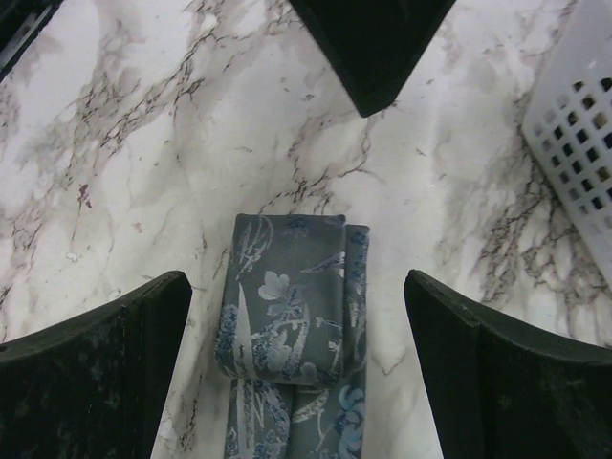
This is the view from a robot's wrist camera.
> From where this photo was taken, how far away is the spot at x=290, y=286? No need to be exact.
The depth is 0.14 meters.
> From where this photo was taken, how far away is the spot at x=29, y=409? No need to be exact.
The depth is 0.07 meters.
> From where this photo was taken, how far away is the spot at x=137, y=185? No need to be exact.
The depth is 0.20 meters.
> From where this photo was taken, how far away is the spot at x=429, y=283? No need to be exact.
The depth is 0.12 meters.
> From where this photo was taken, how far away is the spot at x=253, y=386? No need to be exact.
The depth is 0.16 meters.
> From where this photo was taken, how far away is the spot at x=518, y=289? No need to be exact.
The depth is 0.20 meters.
